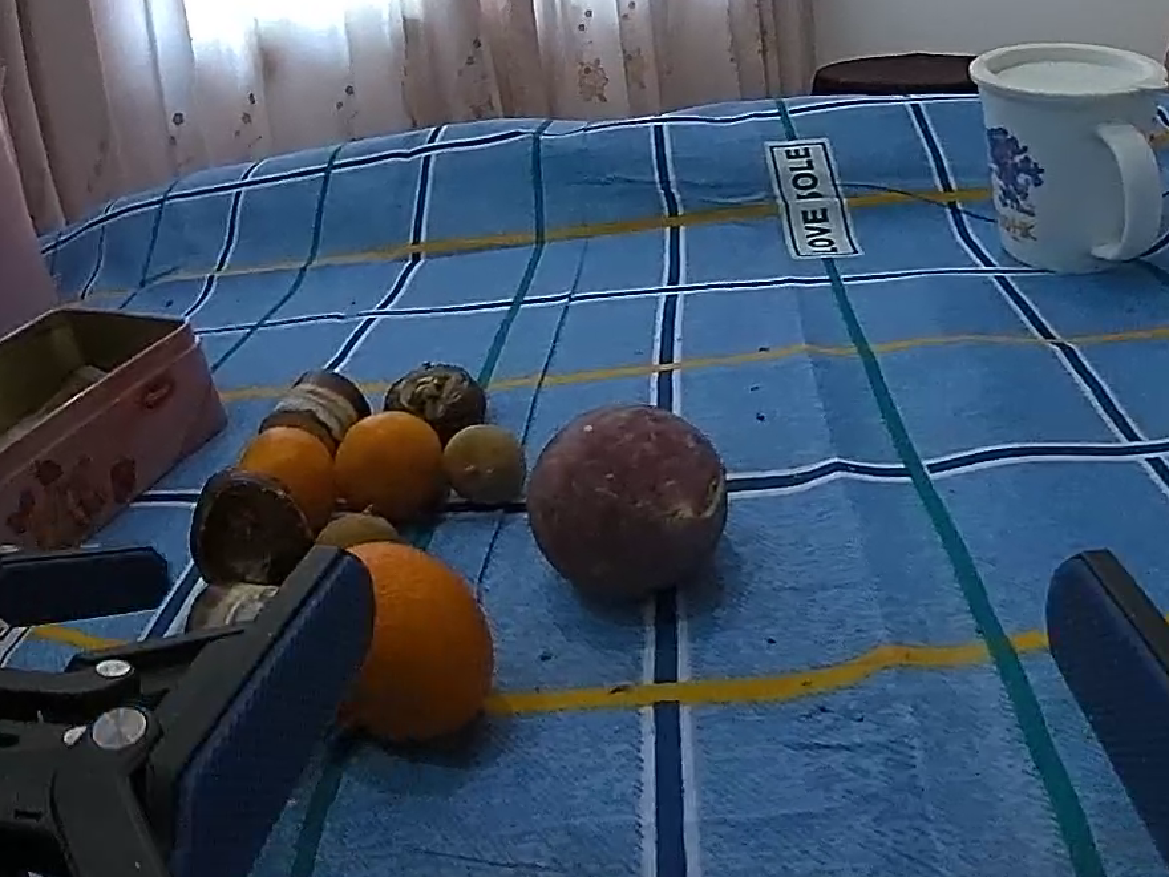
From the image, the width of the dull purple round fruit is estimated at 5cm.
